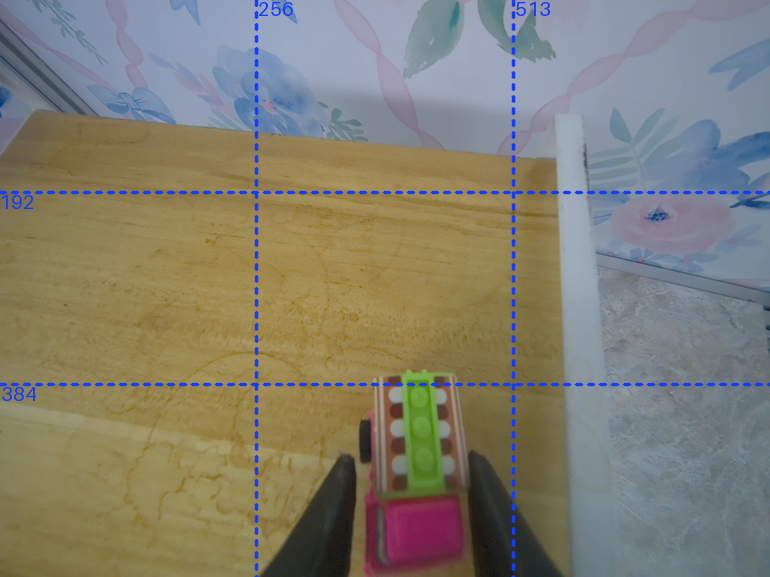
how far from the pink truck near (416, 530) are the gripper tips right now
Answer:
0.014 m
